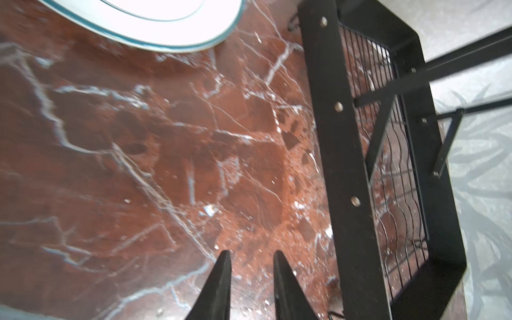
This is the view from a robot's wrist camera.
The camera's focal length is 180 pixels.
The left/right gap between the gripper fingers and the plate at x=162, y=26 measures 8.4 centimetres to the left.
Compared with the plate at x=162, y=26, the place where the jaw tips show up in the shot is lower.
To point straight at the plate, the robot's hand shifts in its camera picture up.
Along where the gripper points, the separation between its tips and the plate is 13.4 centimetres.
